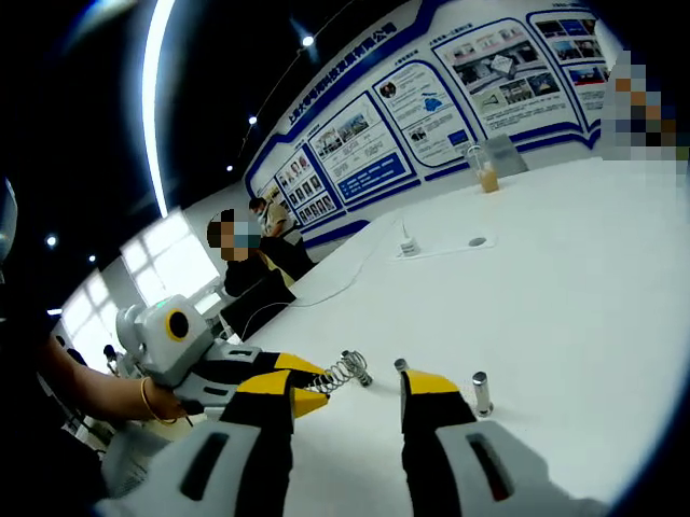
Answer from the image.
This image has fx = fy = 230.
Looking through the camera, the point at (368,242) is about 88 centimetres away.
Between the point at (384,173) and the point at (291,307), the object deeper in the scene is the point at (384,173).
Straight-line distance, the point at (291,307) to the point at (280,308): 5 centimetres.
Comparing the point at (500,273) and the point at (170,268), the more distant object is the point at (170,268).
